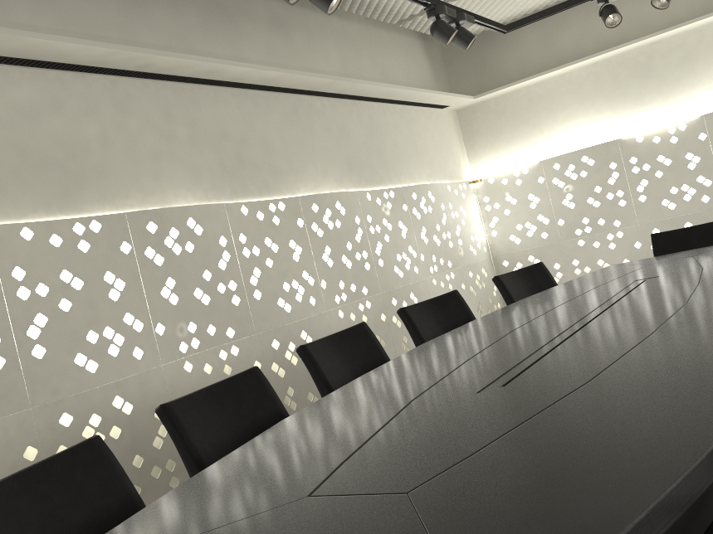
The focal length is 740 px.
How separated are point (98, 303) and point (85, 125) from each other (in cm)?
76

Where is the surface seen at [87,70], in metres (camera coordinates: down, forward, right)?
(-0.82, 3.07, -1.12)

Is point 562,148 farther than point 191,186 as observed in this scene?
Yes

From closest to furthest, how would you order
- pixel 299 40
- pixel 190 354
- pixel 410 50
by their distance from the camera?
pixel 190 354, pixel 299 40, pixel 410 50

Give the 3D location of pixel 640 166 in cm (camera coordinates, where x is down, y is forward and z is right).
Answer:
(-74, 532, 207)

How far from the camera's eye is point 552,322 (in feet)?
7.60

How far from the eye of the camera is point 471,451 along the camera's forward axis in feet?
3.81

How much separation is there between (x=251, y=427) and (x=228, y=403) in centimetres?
9

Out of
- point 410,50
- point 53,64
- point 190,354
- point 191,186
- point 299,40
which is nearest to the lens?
point 53,64

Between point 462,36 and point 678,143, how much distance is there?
2375 mm

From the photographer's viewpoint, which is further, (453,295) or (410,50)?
(410,50)

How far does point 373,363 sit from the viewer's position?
2726 mm

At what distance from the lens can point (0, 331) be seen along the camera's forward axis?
253 cm

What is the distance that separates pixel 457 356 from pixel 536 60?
14.0ft

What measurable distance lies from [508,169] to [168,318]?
366 centimetres

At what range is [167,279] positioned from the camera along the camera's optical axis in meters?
3.17

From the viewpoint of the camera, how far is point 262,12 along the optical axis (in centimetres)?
421

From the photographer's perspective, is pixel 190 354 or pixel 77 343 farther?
pixel 190 354

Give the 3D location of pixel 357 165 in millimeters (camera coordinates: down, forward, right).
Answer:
(-655, 4728, 6)

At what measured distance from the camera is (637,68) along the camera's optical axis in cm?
537

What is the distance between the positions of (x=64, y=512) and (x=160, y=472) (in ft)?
5.18

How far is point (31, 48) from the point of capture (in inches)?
106

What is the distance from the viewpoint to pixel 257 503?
116 centimetres
